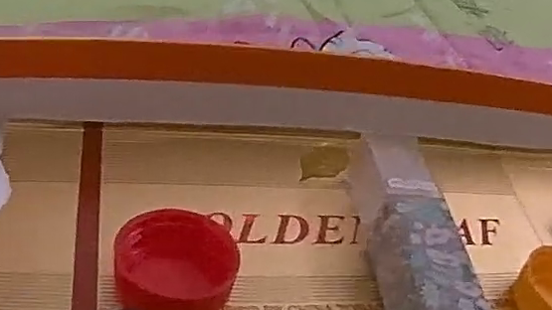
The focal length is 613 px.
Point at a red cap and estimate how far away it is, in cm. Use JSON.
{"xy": [178, 265], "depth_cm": 15.4}
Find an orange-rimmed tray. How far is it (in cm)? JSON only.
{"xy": [302, 69], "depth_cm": 18.5}
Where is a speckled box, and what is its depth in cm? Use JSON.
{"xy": [432, 285], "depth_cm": 13.8}
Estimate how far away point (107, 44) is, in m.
0.176
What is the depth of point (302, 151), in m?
0.196
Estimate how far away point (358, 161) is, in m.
0.184
